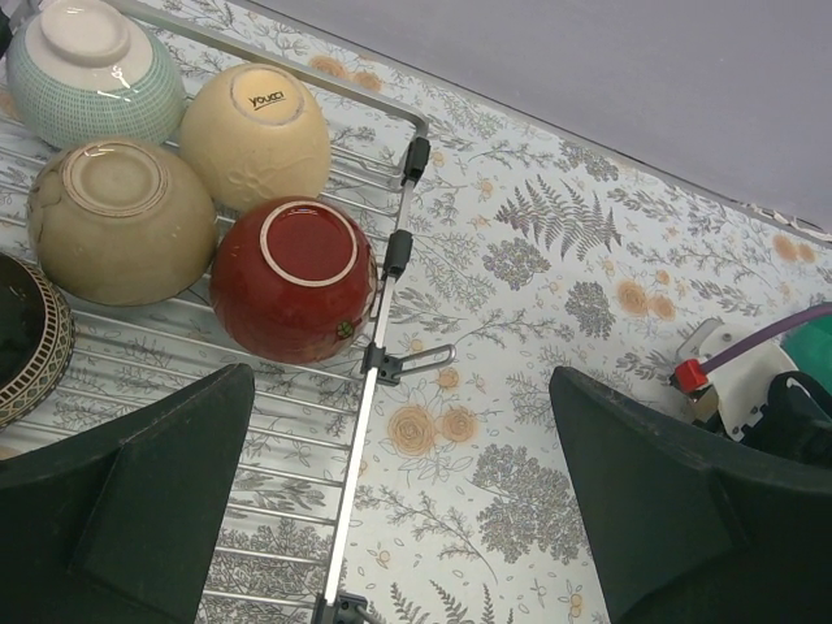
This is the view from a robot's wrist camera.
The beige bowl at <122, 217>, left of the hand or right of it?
left
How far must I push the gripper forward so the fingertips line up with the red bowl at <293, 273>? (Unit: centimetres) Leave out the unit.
12.8
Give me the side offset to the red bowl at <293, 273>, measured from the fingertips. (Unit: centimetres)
6.5 left
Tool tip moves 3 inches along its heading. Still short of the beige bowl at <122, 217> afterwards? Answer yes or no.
yes
